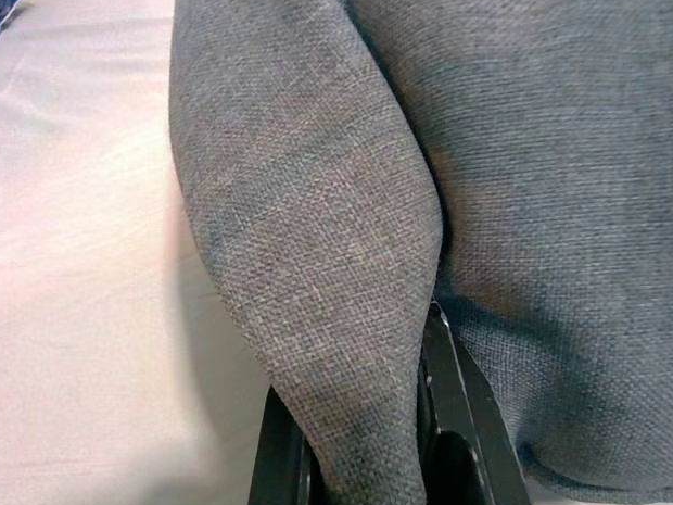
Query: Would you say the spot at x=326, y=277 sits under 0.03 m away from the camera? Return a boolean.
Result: False
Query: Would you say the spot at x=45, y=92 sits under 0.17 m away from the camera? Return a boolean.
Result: False
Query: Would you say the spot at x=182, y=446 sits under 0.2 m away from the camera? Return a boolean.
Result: True
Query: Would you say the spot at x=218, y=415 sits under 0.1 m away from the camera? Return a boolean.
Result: False
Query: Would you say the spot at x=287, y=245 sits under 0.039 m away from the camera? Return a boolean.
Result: False
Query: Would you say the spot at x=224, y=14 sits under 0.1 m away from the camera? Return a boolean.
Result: True
